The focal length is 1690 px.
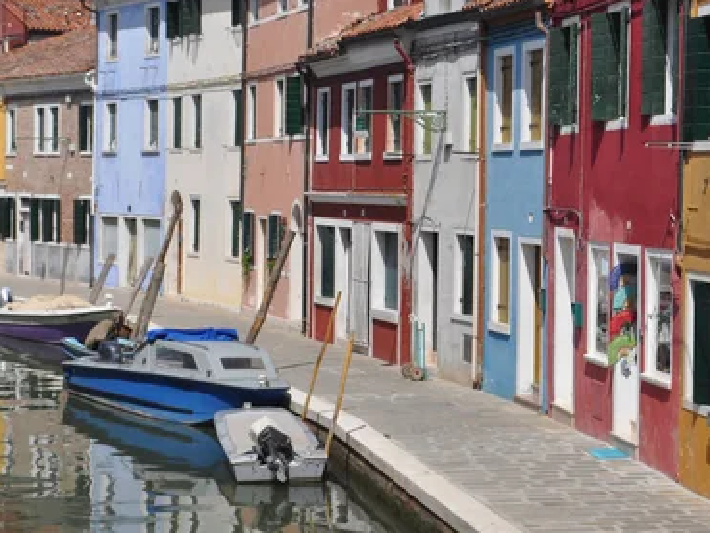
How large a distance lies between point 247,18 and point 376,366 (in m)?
13.9

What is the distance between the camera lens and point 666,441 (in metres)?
18.4

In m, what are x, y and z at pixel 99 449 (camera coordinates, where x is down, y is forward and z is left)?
(2.81, 25.91, 3.93)

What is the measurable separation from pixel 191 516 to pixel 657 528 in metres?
6.74

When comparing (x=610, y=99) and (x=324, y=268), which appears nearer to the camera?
(x=610, y=99)

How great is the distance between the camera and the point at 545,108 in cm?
2329

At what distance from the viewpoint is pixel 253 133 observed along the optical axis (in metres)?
40.8

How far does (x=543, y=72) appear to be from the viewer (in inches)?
924

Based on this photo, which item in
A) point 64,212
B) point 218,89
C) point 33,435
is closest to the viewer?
point 33,435

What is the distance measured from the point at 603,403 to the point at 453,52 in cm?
856

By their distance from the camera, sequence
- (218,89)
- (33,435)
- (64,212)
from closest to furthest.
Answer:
(33,435) < (218,89) < (64,212)

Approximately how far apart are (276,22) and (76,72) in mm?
13840

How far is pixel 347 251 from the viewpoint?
33624 millimetres

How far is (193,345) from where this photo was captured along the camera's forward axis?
26908mm

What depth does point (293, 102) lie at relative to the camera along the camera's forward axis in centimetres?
3660

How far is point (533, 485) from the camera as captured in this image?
18.1 metres

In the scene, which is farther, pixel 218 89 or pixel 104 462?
pixel 218 89

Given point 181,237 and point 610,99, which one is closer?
point 610,99

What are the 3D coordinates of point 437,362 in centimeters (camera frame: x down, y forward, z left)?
(161, 2817, -138)

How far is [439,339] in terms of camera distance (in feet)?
92.2

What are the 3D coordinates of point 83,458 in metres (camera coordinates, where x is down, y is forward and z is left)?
(2.85, 25.00, 4.02)

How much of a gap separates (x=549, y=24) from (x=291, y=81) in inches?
554

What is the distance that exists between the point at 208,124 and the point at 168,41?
385cm
